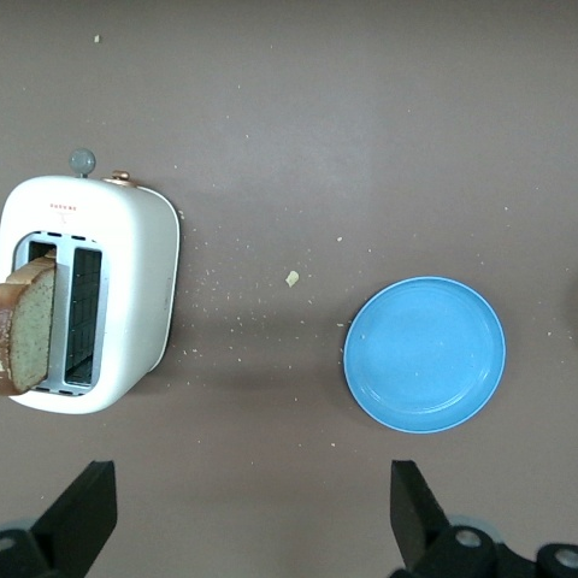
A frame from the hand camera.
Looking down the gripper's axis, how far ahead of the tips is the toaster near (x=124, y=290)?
263 mm.
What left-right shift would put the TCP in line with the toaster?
135 mm left.
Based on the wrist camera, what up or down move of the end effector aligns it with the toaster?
42 mm up.
